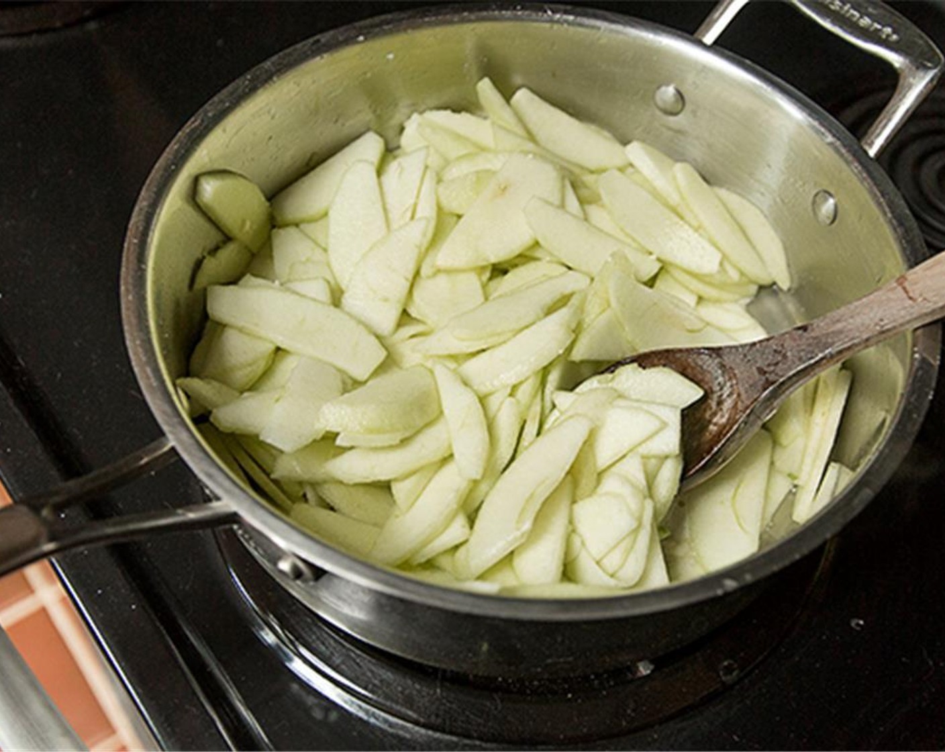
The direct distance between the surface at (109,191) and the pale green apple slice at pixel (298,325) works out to twelve centimetres.
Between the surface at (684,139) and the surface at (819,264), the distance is seven centimetres.
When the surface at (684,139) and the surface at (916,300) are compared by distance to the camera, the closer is the surface at (916,300).
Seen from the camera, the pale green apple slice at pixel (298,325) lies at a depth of sixty-seven centimetres.
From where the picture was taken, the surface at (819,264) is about seventy-two centimetres away.
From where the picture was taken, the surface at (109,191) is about seventy-four centimetres away.
